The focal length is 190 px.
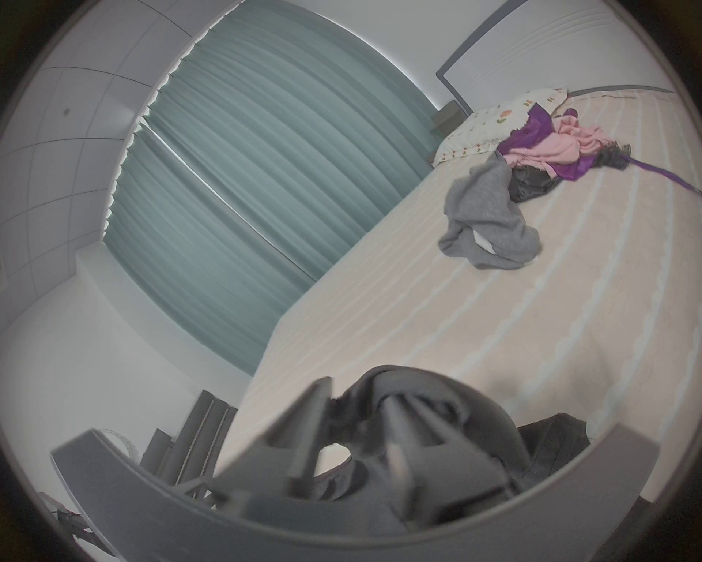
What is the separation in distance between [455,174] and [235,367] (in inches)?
111.10

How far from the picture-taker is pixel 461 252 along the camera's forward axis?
34.2 cm

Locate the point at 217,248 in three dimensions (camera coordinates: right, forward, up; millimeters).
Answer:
(-1186, 1463, 288)

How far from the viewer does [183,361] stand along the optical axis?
159.3 centimetres

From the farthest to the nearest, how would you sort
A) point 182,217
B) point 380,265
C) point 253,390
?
point 182,217 → point 253,390 → point 380,265

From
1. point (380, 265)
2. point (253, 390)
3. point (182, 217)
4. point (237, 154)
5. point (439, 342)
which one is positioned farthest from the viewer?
point (182, 217)

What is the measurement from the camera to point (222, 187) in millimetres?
1255

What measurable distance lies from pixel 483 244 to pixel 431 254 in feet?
0.55

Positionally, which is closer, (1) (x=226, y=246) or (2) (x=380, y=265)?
(2) (x=380, y=265)

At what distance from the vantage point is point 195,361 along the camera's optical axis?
1712 mm

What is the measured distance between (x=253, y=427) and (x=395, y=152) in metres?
1.75

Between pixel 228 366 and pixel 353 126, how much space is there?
281.8 cm

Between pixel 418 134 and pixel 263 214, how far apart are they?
136.0cm

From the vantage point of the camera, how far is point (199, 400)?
1.48m

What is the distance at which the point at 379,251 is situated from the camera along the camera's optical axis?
74.1cm

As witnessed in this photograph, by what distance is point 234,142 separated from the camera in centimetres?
111.5

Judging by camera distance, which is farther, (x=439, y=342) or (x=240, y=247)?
(x=240, y=247)

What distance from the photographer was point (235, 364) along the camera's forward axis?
2.06 metres

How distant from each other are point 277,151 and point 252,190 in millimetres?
355

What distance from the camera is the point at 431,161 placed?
1.21m

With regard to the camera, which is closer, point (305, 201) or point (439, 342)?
point (439, 342)

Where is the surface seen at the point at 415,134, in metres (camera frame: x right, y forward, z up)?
(0.494, 1.172, 1.113)

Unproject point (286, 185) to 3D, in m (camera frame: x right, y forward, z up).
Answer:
(-0.480, 1.297, 0.721)
